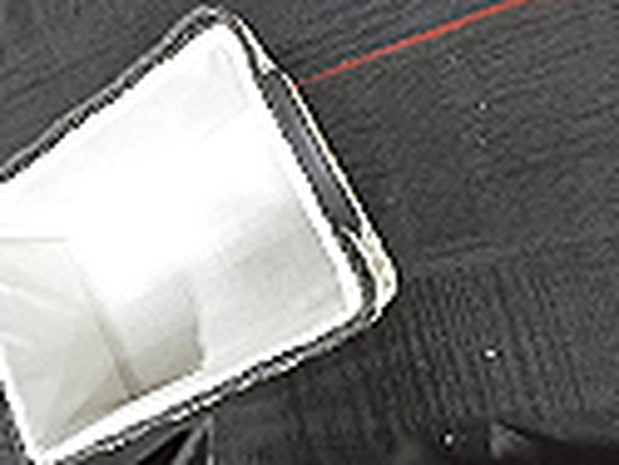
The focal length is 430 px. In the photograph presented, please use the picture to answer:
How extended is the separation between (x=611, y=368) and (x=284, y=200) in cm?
35.7

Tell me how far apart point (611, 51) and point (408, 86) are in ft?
0.611

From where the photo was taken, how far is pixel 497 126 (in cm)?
45.1

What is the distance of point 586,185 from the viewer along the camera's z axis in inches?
16.80

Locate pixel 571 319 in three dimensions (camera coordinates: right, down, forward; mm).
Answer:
(250, 83, 426)

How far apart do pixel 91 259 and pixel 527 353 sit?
1.747 feet

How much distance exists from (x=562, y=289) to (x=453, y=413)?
0.165 metres

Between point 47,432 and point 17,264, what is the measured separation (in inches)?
7.68

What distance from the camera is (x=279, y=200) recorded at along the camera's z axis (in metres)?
0.490

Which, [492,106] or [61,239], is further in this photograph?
[61,239]

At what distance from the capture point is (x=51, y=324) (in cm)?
48.7

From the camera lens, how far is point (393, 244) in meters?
0.478

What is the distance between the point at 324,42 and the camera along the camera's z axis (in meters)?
0.507

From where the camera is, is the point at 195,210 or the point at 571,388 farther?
the point at 195,210

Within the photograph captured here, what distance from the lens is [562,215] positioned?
0.432 metres

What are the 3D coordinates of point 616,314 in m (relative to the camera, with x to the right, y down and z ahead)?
(0.285, 0.076, 0.416)

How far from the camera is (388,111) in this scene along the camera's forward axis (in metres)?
0.483

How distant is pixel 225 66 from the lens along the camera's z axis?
400 millimetres

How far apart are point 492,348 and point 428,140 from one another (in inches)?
8.84

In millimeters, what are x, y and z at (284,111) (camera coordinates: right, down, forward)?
(-18, -85, 304)

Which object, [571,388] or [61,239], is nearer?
[571,388]
